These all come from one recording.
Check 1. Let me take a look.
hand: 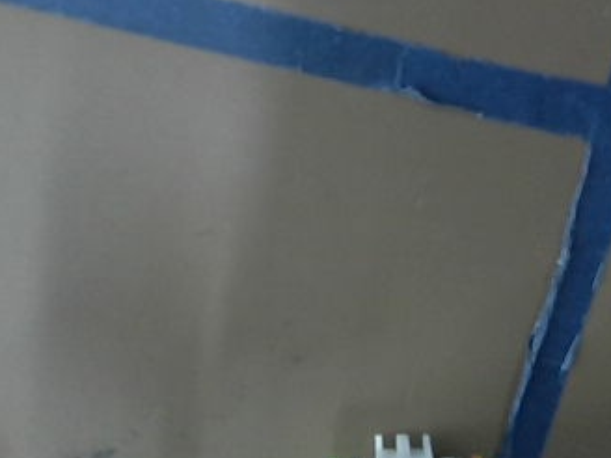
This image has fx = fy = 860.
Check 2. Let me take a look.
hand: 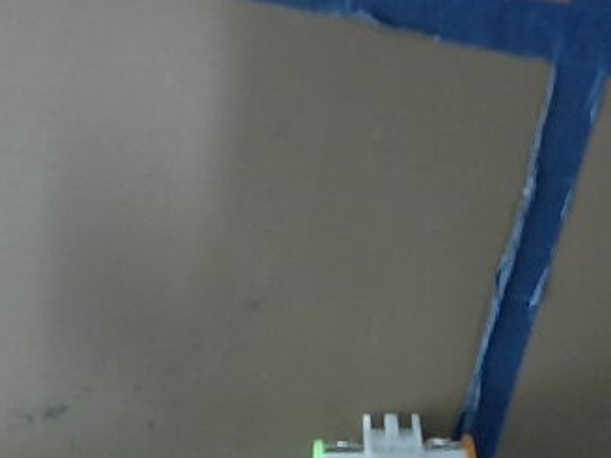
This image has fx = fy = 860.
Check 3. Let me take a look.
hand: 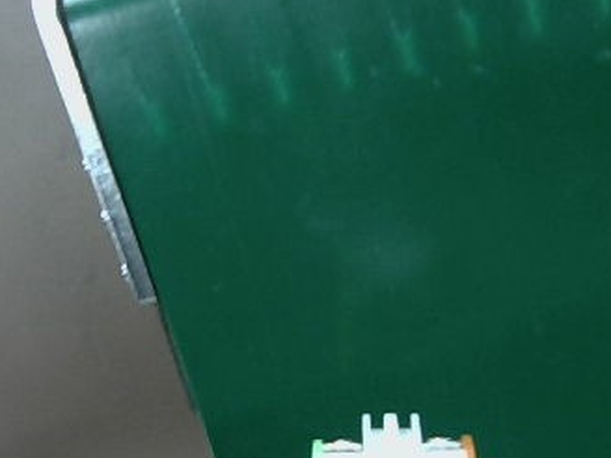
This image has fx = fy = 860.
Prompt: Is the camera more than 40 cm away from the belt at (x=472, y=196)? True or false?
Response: False.

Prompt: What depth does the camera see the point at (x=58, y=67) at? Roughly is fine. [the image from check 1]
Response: 16 cm.

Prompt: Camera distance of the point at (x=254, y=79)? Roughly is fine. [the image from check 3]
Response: 20 cm.

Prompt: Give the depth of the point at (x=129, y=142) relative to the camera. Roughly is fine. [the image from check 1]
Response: 16 cm.

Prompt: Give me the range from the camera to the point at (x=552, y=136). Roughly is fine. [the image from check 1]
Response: 16 cm.

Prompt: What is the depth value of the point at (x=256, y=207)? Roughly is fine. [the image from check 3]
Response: 21 cm.

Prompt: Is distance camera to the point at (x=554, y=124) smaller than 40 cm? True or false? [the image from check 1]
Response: True.

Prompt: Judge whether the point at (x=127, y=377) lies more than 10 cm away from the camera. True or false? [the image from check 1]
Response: True.

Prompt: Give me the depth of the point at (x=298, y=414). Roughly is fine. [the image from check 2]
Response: 17 cm.

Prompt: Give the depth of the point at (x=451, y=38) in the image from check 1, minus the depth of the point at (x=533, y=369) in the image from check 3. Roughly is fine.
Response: -6 cm.

